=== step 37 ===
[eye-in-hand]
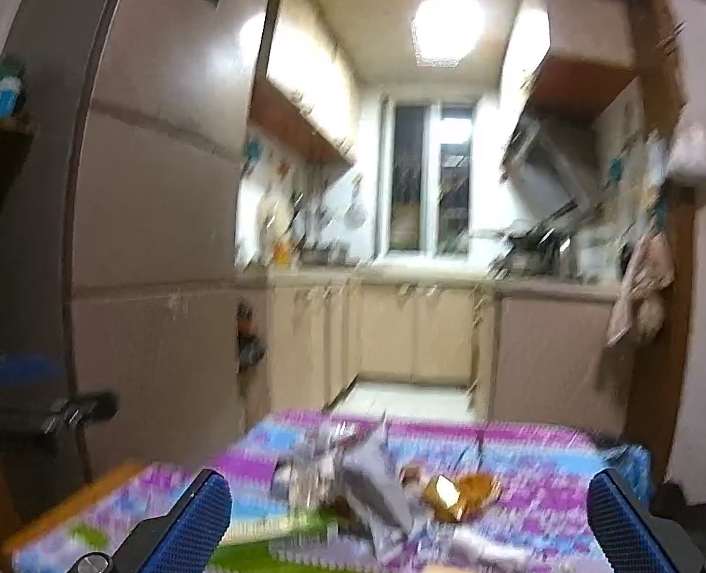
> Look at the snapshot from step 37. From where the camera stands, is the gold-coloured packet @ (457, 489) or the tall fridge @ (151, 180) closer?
The gold-coloured packet is nearer the lens.
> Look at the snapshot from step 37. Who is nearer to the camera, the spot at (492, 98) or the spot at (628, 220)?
Going with the spot at (628, 220).
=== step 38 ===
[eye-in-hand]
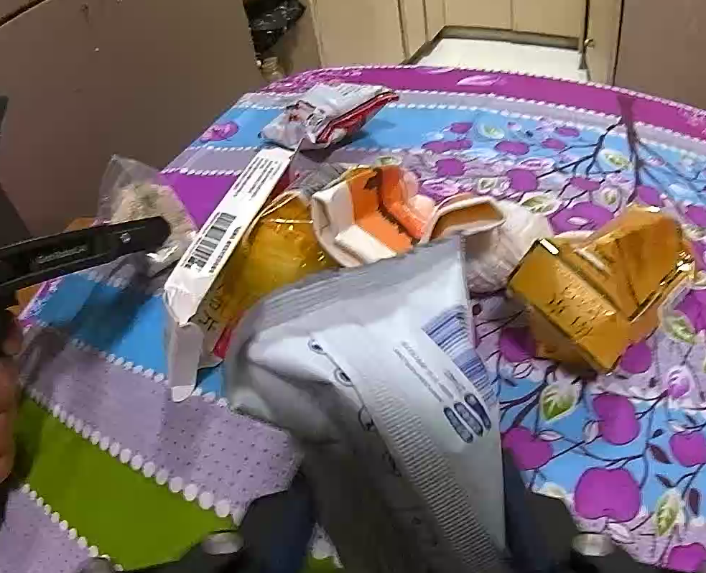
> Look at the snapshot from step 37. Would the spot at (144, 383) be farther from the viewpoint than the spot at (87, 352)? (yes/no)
yes
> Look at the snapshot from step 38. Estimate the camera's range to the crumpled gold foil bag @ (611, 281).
Approximately 15.8 cm.
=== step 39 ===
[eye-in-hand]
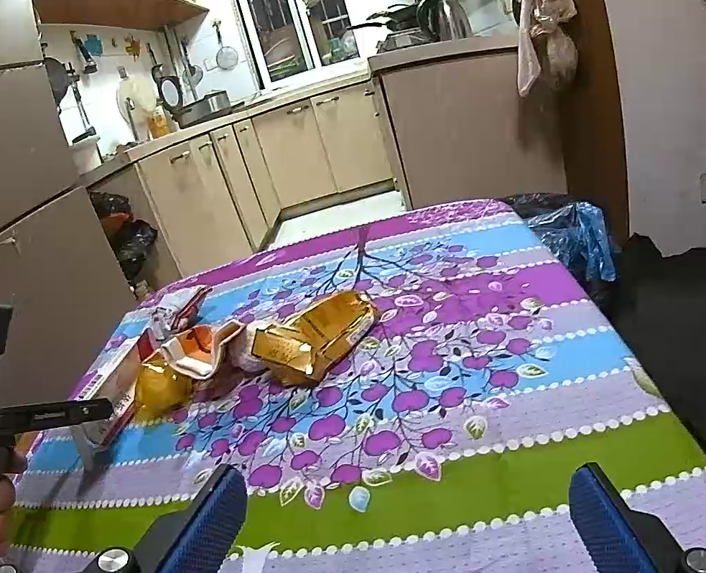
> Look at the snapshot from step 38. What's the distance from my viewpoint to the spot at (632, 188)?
Roughly 25.0 cm.
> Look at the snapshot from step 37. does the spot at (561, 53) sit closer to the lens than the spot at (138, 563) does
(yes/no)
no
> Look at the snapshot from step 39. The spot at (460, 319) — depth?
Somewhere near 35.4 cm.
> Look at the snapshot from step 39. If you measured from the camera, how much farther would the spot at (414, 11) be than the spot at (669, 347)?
Depth difference is 80.8 cm.
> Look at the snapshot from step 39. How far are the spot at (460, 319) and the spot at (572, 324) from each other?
Roughly 9.2 cm in a straight line.
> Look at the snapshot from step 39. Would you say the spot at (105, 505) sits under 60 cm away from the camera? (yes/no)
yes
